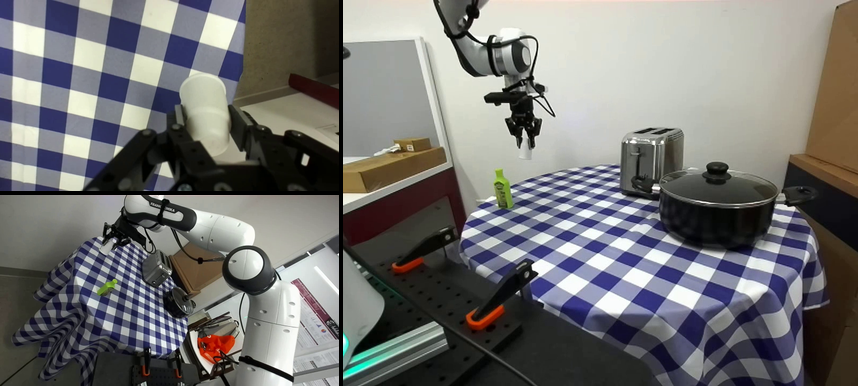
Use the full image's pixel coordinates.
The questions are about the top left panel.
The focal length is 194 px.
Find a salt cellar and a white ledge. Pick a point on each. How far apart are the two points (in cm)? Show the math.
Salt cellar: at (206, 102), depth ≈ 14.6 cm
White ledge: at (280, 114), depth ≈ 87.5 cm
Difference across the image ≈ 47.9 cm
Depth difference = 87.5 - 14.6 = 72.9 cm
Total distance = √(difference across the image² + depth difference²) = √(47.9² + 72.9²) = 87.2 cm
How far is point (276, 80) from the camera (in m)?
1.080
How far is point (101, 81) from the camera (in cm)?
29.8
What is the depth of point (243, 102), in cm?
105.8
